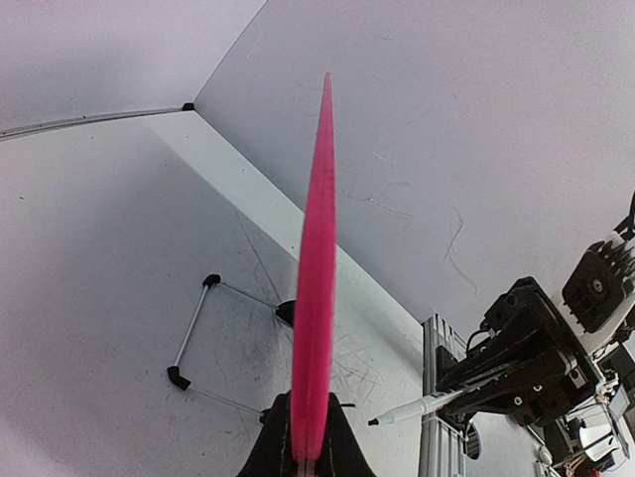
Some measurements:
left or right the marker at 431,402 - right
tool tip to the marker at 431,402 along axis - 4.4 cm
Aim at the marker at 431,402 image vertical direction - down
